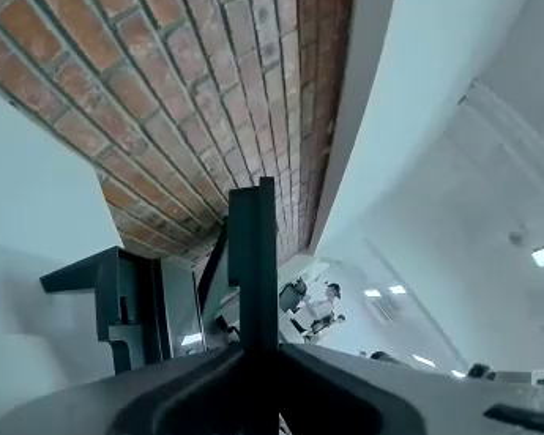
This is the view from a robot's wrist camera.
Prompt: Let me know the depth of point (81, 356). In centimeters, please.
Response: The depth is 15.2 cm.

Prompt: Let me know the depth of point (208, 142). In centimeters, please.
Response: The depth is 59.5 cm.

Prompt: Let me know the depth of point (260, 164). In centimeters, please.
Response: The depth is 83.9 cm.

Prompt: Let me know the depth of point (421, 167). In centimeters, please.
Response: The depth is 279.3 cm.

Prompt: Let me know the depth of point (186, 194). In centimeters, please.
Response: The depth is 69.4 cm.

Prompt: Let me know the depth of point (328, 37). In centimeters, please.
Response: The depth is 54.5 cm.

